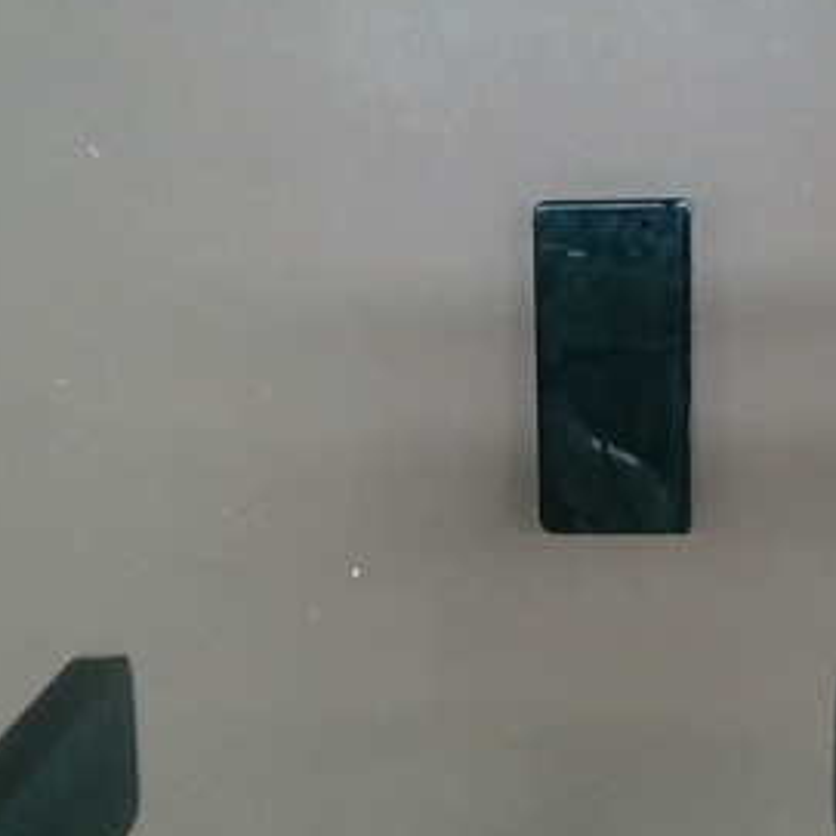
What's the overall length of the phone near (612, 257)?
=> About 15 cm
